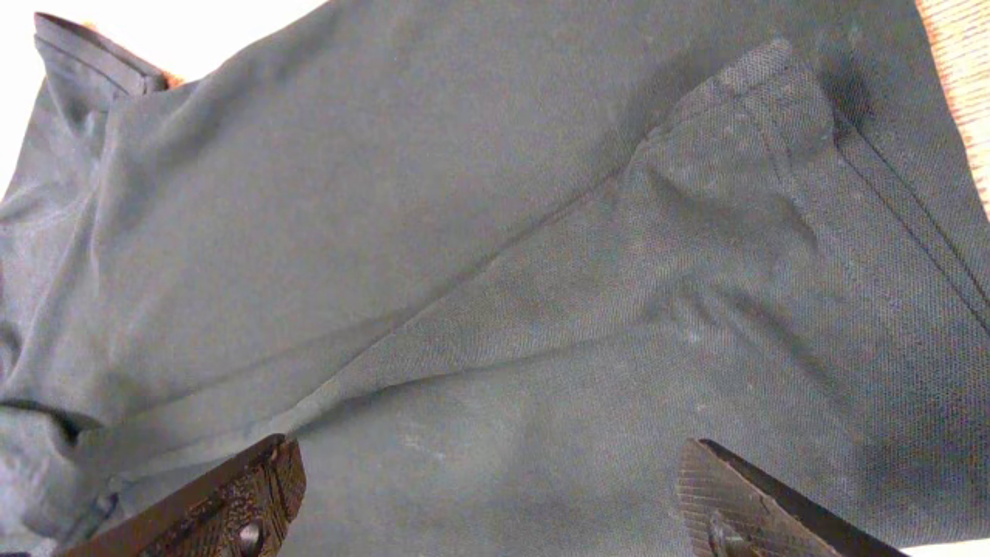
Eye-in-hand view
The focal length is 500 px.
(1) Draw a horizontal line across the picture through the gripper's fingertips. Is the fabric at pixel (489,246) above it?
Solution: yes
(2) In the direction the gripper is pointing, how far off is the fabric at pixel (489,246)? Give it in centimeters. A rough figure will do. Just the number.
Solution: 13
